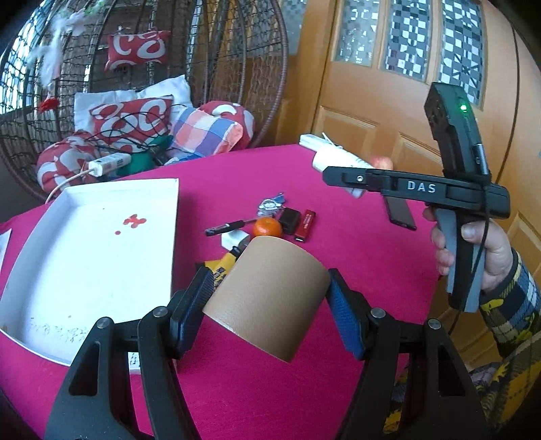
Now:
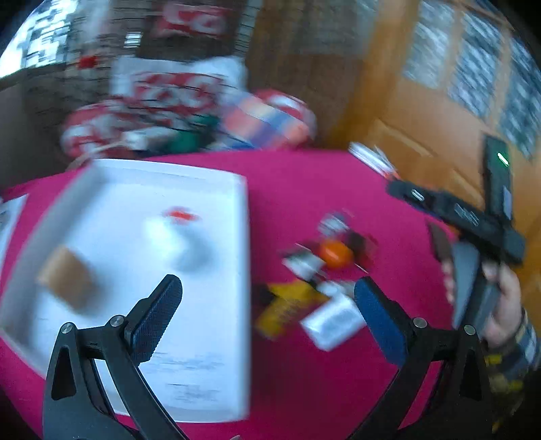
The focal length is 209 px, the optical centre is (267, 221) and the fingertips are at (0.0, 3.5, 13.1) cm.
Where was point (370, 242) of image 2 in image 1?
[305, 215]
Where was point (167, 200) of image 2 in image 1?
[123, 212]
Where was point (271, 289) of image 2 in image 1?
[206, 265]
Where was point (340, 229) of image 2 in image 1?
[272, 207]
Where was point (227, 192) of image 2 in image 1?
[170, 194]
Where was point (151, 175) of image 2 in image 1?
[110, 193]
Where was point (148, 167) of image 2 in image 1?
[107, 187]
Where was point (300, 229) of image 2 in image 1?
[239, 216]
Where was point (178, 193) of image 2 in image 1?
[131, 204]
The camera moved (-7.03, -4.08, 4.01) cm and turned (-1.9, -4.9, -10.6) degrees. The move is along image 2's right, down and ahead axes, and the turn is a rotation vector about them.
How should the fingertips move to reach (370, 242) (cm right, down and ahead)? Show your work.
In image 1: (305, 215)
Lens distortion: too large to triangulate
Depth by eye ≈ 31.1 cm
Right of the camera ≈ 16.8 cm
Down from the camera ≈ 3.4 cm
From the fingertips = (right, down, depth) - fingertips = (16.8, 3.4, 31.1) - (0.0, 3.5, 13.1) = (16.8, -0.1, 18.0) cm
Between the fingers? no
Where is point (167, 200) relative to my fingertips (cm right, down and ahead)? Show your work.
In image 1: (123, 212)
Lens distortion: too large to triangulate
Depth by eye ≈ 28.1 cm
Right of the camera ≈ -14.6 cm
Down from the camera ≈ -3.0 cm
From the fingertips = (right, down, depth) - fingertips = (-14.6, -3.0, 28.1) - (0.0, 3.5, 13.1) = (-14.6, -6.5, 15.0) cm
Between the fingers? no
